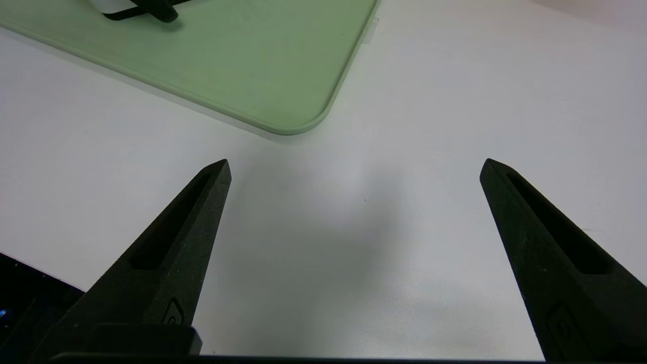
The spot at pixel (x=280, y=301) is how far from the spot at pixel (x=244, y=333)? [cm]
I get 2.8 centimeters.

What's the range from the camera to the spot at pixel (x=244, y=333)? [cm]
I'd say 19.8 centimeters.

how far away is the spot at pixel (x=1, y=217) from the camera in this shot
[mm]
The spot at pixel (x=1, y=217) sits about 214 millimeters away.

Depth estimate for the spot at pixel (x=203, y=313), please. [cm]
Roughly 20.1 centimeters.

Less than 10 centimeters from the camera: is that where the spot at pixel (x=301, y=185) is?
no

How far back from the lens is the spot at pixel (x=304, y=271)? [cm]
Somewhere near 21.1 centimeters.

